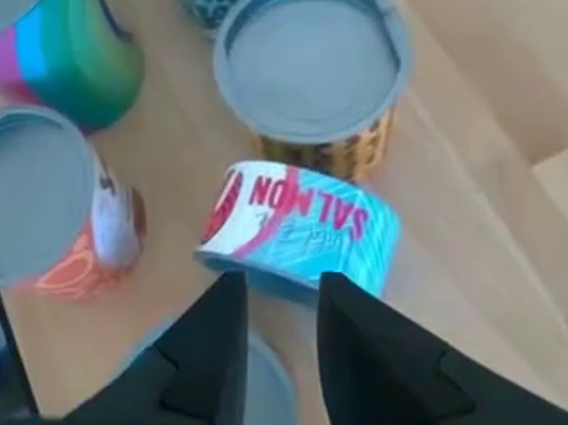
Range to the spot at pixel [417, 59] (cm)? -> 40.9 centimetres
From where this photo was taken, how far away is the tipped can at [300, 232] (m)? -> 0.178 metres
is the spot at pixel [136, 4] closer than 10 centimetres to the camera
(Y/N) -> N
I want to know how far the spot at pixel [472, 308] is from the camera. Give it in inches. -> 8.8 inches
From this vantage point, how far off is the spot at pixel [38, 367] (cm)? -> 23.5 centimetres
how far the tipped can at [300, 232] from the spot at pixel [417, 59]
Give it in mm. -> 271 millimetres
